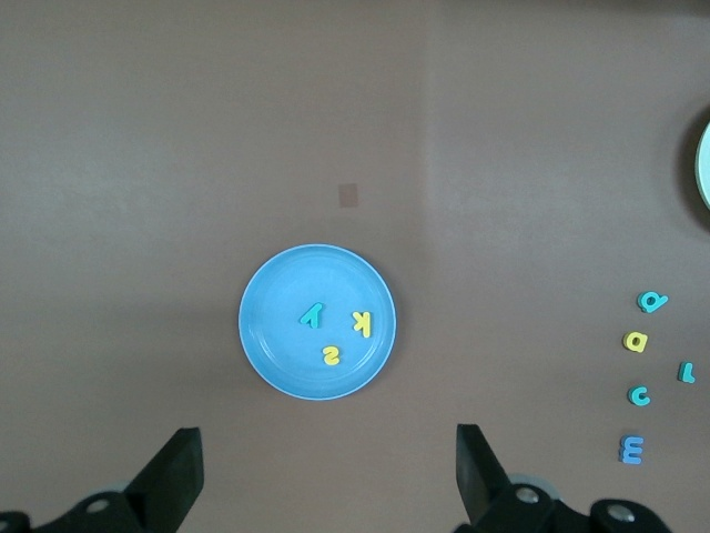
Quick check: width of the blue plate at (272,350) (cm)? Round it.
That'd be about 20 centimetres.
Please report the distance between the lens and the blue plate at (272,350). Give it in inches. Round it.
Somewhere near 22 inches.
